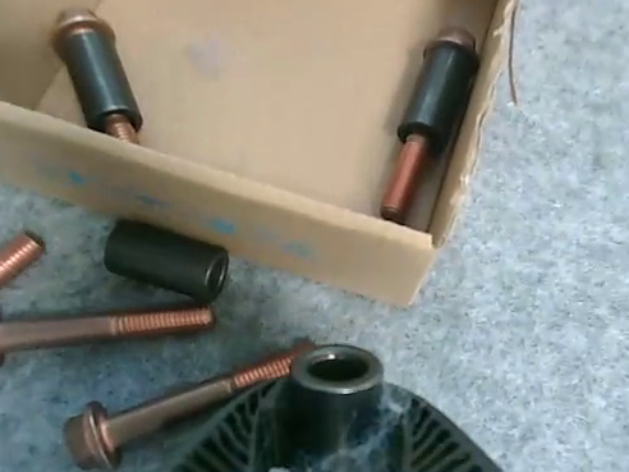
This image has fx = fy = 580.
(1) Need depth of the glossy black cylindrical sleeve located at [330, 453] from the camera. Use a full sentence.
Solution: The range from the camera to the glossy black cylindrical sleeve located at [330, 453] is 0.109 meters.
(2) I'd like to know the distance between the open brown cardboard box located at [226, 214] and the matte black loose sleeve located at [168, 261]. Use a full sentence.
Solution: The distance of the open brown cardboard box from the matte black loose sleeve located at [168, 261] is about 0.030 meters.
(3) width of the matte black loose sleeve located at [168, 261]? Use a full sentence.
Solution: From the image, the width of the matte black loose sleeve located at [168, 261] is estimated at 0.018 meters.
